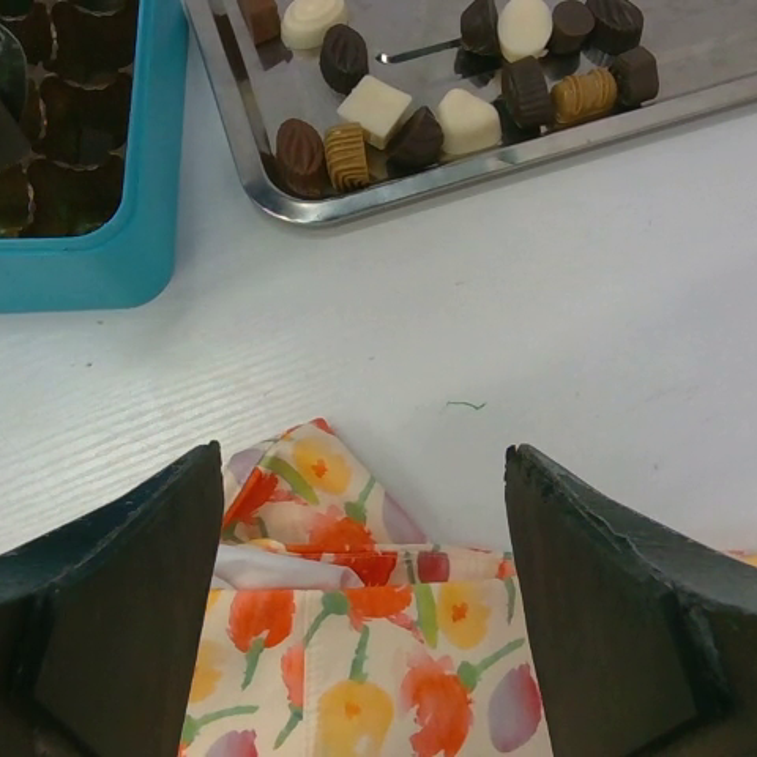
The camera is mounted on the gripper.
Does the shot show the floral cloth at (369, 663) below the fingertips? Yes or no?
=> Yes.
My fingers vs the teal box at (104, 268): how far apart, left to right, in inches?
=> From here, 4.2 inches left.
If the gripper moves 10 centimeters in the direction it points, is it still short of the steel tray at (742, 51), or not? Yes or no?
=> yes
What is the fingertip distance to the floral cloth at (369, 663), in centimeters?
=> Around 13.0 centimeters to the floral cloth at (369, 663).
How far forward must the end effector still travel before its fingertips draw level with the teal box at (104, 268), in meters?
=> Around 0.133 meters to go.
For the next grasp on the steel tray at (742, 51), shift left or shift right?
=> From what I can see, right.
